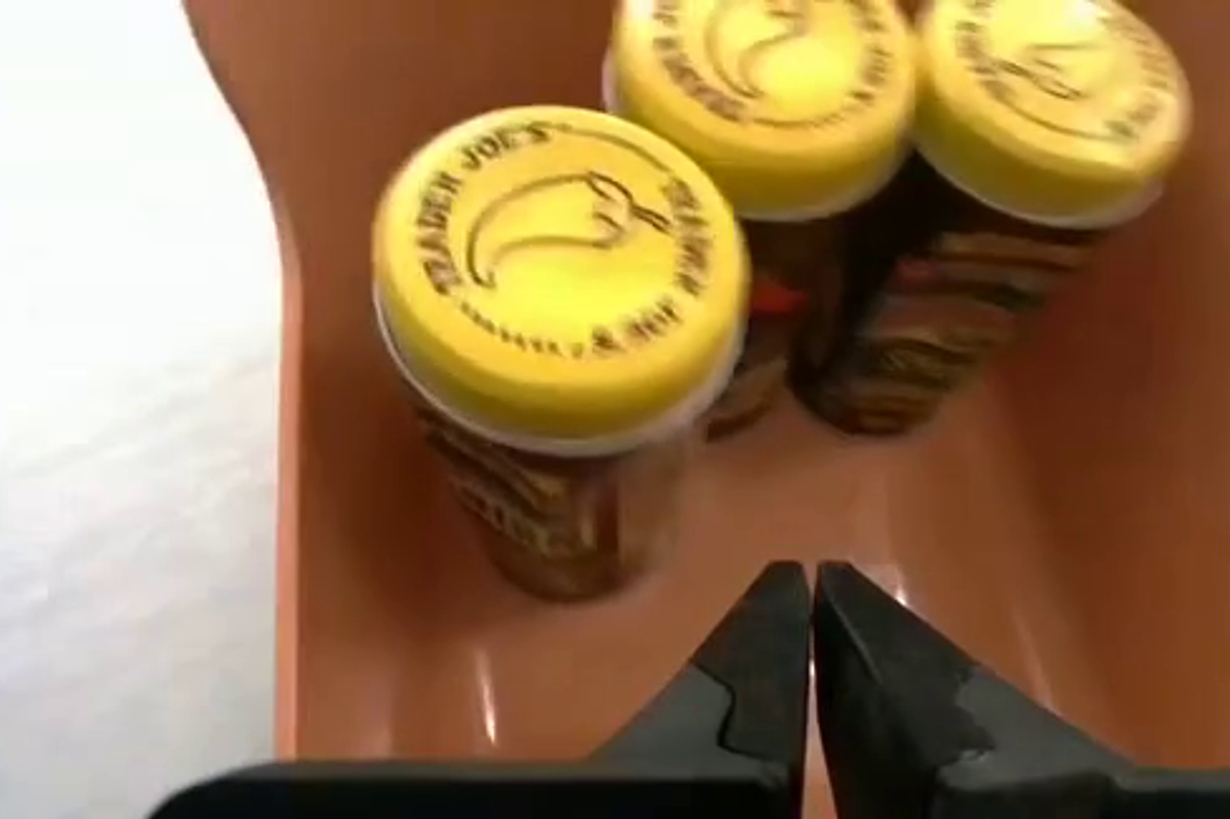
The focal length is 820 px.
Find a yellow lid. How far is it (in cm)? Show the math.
Location: (563, 268)
Endpoints: (376, 272), (747, 272)
Size in the image = 747 - 376 = 371 px
Actual size ≈ 5.1 cm
Depth = focal length × actual size / size in the image = 820 × 5.1 / 371 = 11.3 cm
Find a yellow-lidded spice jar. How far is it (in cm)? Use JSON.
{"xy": [1054, 109], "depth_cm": 13.8}
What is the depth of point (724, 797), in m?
0.034
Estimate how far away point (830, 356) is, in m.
0.205
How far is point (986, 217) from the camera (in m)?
0.149
